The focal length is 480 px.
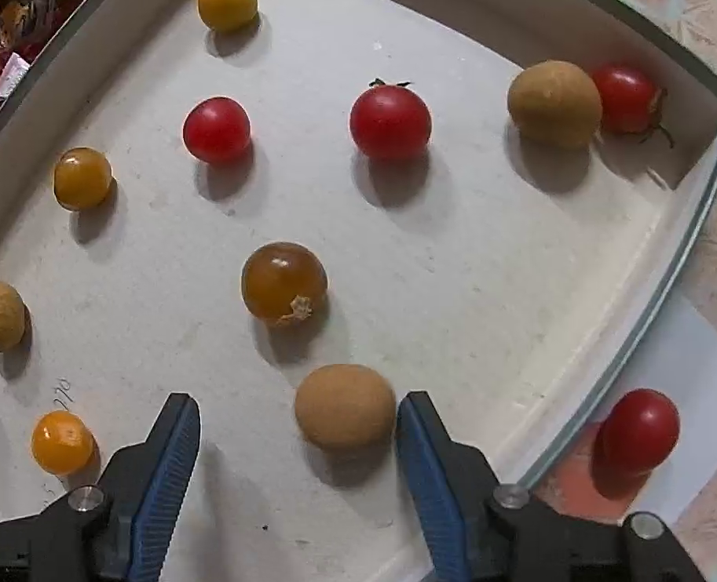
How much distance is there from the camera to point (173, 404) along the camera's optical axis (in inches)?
4.31

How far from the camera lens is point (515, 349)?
0.428 ft

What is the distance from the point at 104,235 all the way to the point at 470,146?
0.423ft

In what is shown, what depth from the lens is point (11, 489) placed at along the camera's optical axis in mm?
149

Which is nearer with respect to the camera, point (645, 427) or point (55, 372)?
point (645, 427)

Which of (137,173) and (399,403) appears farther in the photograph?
(137,173)

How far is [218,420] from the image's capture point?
0.456ft

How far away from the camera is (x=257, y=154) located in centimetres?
15.0

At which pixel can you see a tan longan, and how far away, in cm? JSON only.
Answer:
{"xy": [345, 406], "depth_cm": 11.4}

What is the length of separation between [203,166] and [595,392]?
13.5 centimetres

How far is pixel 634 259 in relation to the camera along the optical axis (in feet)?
0.42

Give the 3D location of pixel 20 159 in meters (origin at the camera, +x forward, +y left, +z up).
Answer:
(0.160, 0.139, 0.056)

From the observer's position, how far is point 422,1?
15.0cm

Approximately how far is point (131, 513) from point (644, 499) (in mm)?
139

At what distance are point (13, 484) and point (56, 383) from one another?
55 millimetres

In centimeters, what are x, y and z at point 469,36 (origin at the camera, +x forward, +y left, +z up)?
(14.6, -4.0, 8.6)

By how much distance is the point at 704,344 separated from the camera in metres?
0.12

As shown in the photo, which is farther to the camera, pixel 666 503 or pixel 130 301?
pixel 130 301
